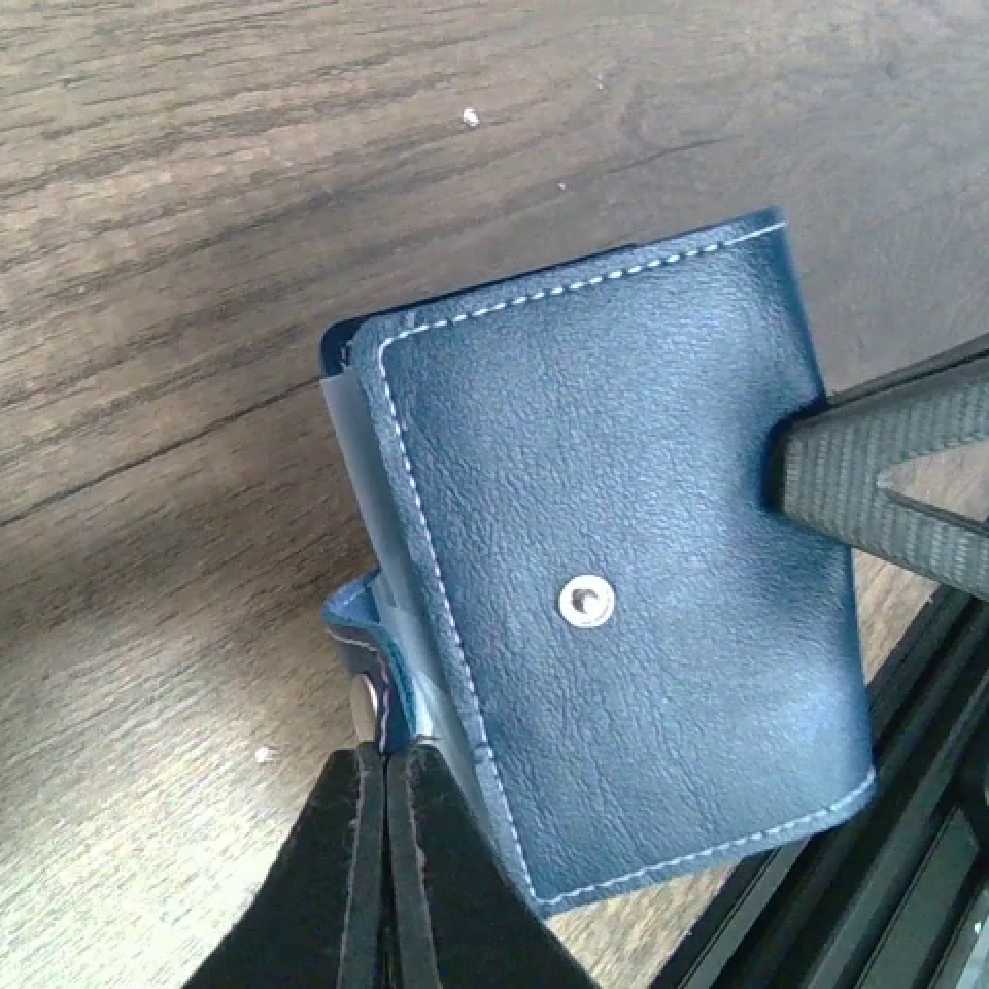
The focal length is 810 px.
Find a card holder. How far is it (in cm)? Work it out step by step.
Pixel: (617, 643)
Edge pixels: (517, 278), (672, 874)
Apparent span = √((672 - 517)² + (874 - 278)²) = 616 px
Actual span ≈ 10.2 cm
Depth = focal length × actual span / apparent span = 810 × 10.2 / 616 = 13.4 cm
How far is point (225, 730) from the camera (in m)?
0.16
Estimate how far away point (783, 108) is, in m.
0.31
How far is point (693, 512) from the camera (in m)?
0.13
